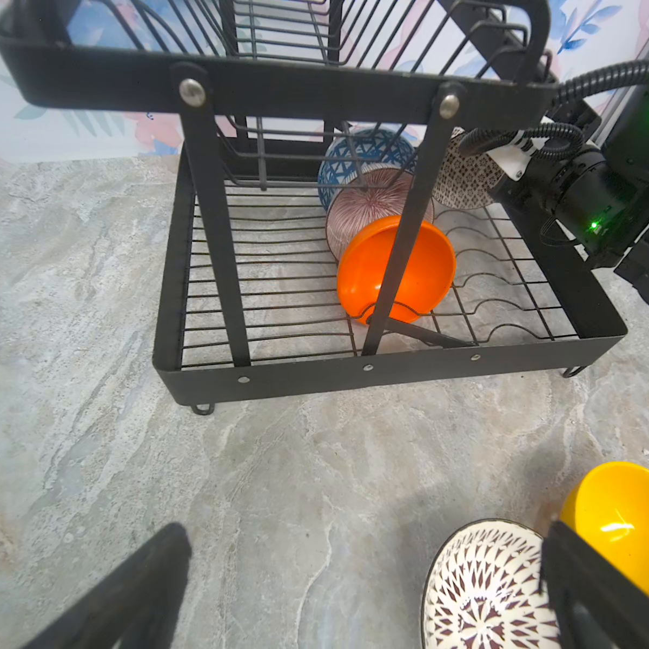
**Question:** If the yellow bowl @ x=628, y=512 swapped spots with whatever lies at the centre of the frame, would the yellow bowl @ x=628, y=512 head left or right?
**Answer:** Left.

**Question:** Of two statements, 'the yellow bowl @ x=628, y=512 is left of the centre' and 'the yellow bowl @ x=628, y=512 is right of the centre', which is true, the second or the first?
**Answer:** The second.

